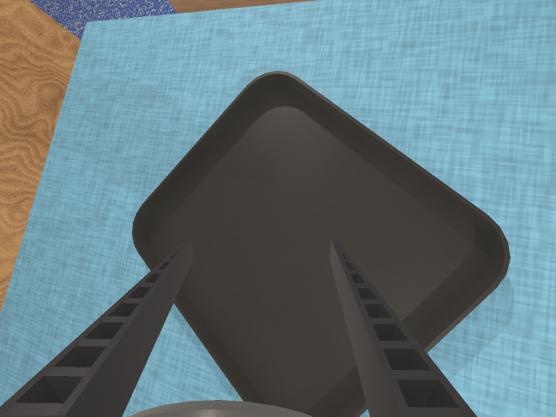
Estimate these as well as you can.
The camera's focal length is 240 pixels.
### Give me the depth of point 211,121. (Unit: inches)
12.5 in

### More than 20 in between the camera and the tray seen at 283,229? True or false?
false

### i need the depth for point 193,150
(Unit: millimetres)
291 mm

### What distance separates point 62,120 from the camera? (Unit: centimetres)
39.5 cm

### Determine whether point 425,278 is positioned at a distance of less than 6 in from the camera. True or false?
false

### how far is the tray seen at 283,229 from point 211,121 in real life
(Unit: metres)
0.176 m

